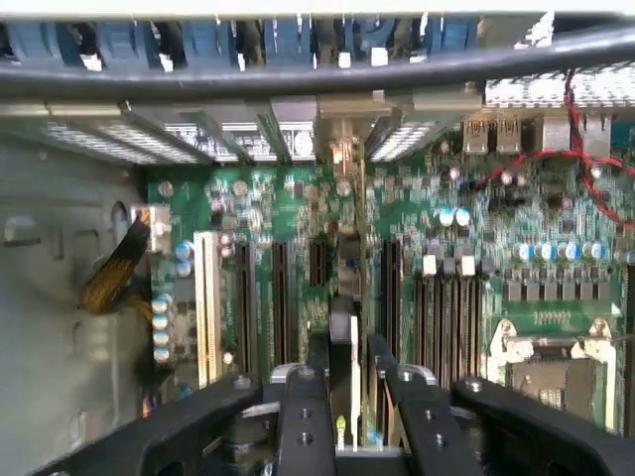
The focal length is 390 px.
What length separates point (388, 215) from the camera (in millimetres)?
223

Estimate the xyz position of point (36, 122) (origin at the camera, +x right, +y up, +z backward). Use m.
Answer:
(-0.085, 0.036, -0.117)

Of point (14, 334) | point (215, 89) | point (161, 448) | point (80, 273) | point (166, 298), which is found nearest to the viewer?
point (161, 448)

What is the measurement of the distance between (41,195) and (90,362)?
7.9 centimetres

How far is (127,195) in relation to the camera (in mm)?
213

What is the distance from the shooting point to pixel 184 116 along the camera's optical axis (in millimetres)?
121

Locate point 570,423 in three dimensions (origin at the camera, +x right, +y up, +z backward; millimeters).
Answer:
(55, -39, -84)

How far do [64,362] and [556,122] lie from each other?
0.820ft

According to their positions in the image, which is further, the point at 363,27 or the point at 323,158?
the point at 323,158

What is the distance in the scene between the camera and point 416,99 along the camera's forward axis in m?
0.111

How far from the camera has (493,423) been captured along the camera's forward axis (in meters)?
0.095

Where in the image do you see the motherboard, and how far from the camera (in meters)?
(446, 257), 0.223 meters

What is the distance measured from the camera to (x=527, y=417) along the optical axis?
87mm

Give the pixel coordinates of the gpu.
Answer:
(354,369)

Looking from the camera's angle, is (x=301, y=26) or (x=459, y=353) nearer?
(x=301, y=26)

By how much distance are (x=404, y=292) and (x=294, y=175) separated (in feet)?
0.302

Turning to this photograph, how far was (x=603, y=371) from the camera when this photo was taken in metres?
0.227

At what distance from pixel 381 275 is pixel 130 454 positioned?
168mm

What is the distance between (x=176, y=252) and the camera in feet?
0.718
